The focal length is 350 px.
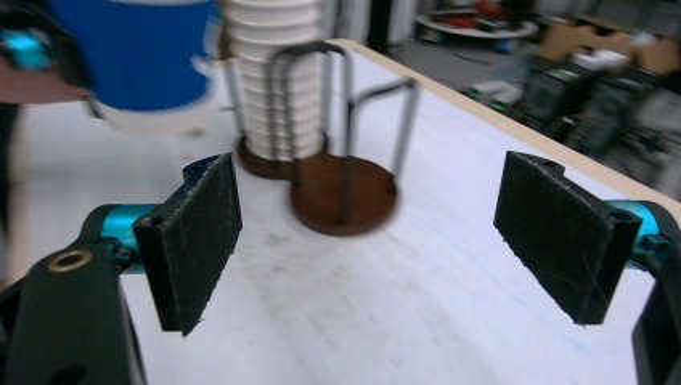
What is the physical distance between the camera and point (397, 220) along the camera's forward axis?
321mm

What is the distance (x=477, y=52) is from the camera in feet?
9.381

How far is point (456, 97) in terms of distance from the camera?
52.4 centimetres

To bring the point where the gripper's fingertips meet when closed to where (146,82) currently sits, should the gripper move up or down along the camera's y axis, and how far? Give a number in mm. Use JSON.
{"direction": "up", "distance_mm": 61}

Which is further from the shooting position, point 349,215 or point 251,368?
point 349,215

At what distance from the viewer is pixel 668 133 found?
1.583 meters

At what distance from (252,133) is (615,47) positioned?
8.596 ft

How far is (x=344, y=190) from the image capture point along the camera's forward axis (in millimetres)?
275

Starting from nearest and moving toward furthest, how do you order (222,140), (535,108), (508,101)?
(222,140) → (535,108) → (508,101)

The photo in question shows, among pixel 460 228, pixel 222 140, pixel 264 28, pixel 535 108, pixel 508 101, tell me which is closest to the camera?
pixel 264 28

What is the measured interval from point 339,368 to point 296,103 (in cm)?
22.7

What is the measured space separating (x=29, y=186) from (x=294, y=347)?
0.317 meters

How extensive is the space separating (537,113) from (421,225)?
4.790 ft

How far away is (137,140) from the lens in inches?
16.11

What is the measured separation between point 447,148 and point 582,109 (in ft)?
4.835

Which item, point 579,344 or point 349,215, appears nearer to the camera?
point 579,344

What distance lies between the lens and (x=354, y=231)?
0.300 metres

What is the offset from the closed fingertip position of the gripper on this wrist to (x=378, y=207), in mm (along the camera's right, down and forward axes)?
(26, 8, 206)

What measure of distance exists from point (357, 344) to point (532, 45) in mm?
3540

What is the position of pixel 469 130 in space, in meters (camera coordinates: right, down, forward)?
(0.168, -0.079, 0.451)

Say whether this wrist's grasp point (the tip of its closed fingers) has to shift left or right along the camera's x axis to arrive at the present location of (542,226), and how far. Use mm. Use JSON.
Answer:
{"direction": "right", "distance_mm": 44}

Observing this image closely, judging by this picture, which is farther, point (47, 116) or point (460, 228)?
point (47, 116)

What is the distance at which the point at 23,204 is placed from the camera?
32.3 cm

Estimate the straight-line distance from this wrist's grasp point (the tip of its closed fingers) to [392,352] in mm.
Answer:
155

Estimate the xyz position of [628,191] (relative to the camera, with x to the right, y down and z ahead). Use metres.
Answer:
(0.307, 0.000, 0.369)

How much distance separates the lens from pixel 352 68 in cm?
59.6

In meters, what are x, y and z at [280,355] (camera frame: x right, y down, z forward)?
(-0.039, 0.106, 0.225)
